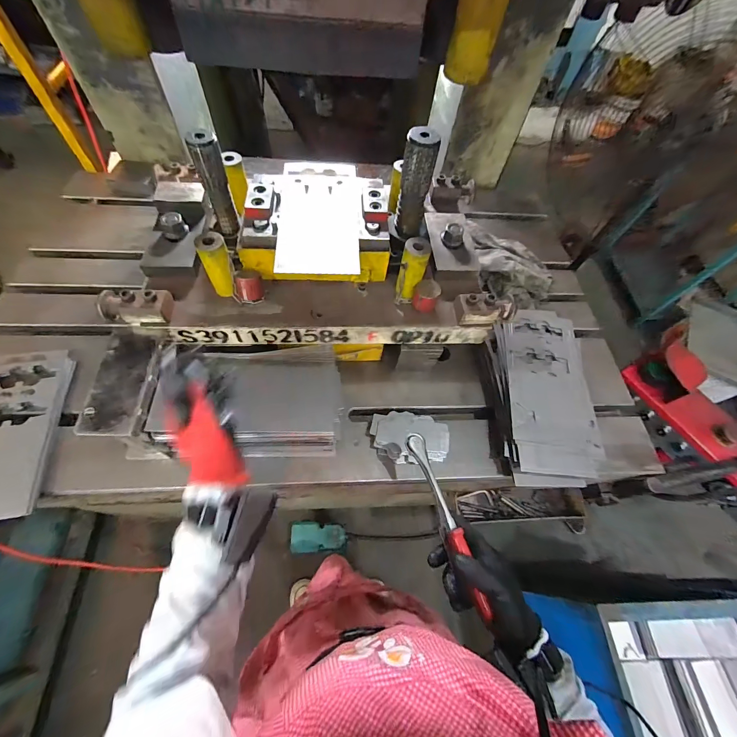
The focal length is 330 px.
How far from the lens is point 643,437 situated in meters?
0.629

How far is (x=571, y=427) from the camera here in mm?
562

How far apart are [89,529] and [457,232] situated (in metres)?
1.574

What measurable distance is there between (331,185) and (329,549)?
1146mm

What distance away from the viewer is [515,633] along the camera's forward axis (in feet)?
1.155

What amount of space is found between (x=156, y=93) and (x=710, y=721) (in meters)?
2.112

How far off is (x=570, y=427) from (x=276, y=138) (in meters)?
2.369

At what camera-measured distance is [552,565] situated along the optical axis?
1.203m

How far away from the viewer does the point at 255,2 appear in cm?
28.4

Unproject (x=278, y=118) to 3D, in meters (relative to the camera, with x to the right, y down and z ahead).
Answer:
(-0.548, -1.519, 2.017)

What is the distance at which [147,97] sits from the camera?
0.728 metres

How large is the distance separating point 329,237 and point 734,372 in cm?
233.9

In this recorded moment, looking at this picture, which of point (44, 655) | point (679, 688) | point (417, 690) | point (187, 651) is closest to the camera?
point (417, 690)

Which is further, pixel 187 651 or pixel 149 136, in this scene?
pixel 149 136

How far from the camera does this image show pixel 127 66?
68.1 centimetres

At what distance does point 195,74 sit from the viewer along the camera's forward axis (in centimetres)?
88.9

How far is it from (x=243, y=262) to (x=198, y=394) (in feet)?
0.891

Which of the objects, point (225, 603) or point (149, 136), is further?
point (149, 136)

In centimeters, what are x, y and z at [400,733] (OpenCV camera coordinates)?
(1.9, 21.9, 19.9)

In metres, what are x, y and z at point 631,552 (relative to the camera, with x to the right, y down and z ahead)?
(1.125, 0.787, 1.419)

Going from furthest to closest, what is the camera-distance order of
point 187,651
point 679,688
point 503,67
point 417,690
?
point 679,688 > point 503,67 > point 187,651 > point 417,690

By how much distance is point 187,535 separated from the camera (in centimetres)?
33.1
